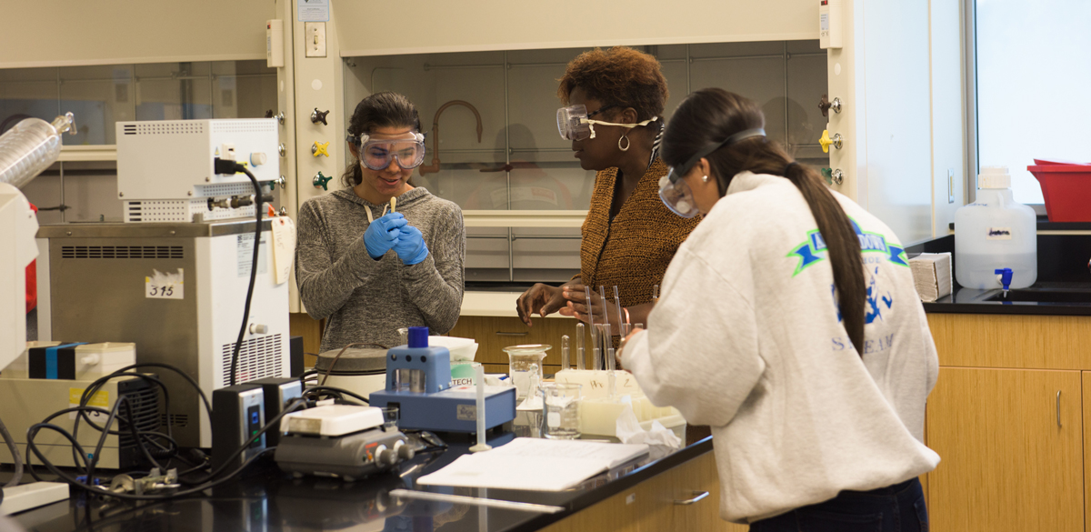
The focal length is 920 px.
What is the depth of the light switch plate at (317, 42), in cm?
359.6
